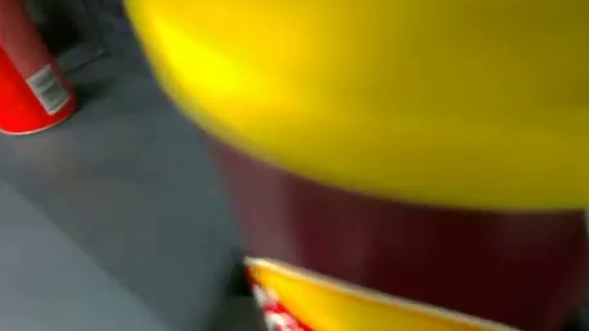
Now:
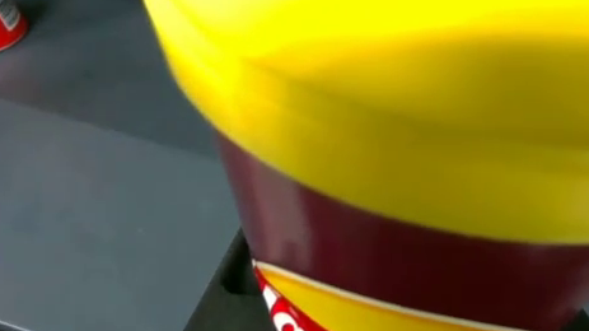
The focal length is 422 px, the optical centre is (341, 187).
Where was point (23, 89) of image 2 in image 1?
[32, 175]
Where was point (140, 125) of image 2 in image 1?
[105, 242]
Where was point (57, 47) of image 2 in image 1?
[88, 134]
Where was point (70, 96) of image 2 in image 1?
[65, 191]
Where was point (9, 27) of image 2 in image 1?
[50, 111]
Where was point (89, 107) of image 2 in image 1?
[73, 209]
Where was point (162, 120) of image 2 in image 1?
[129, 241]
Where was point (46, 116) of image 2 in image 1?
[31, 211]
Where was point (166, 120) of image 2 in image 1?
[133, 242]
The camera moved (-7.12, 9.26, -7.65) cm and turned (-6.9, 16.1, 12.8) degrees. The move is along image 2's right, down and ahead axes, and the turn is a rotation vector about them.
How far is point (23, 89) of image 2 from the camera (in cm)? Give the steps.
Match in image 1: (32, 175)
Lens distortion: small
Corrected for the turn = (32, 175) rotated by (6.9, -16.1, -12.8) degrees = (-204, 219)
Parallax in x = -204 - 23 = -227 px
Pixels from centre = -204 - 341 = -545 px
Depth = (focal length * move right - pixels from centre * move ahead) / parallax = (422 * (-7.12) - (-545) * (-7.65)) / (-227) = (-3004.64 - 4169.25) / (-227) = -7173.89 / (-227) = 31.6 cm
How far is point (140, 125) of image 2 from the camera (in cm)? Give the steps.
Match in image 1: (105, 242)
Lens distortion: small
Corrected for the turn = (105, 242) rotated by (6.9, -16.1, -12.8) degrees = (-59, 274)
Parallax in x = -59 - 140 = -199 px
Pixels from centre = -59 - 341 = -400 px
Depth = (focal length * move right - pixels from centre * move ahead) / parallax = (422 * (-7.12) - (-400) * (-7.65)) / (-199) = (-3004.64 - 3060) / (-199) = -6064.64 / (-199) = 30.5 cm
